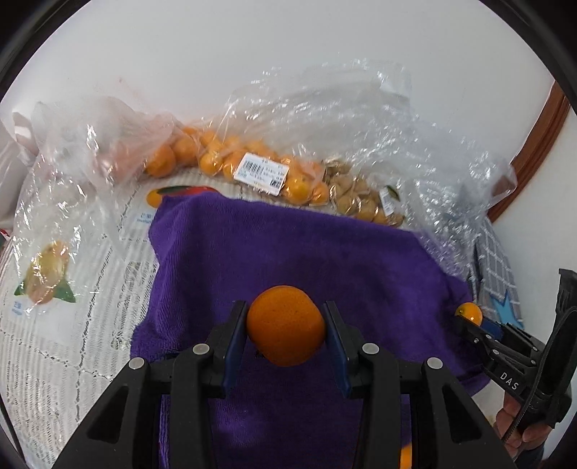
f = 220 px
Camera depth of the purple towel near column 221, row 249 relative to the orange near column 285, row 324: farther.
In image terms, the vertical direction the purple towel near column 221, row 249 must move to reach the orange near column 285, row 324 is down.
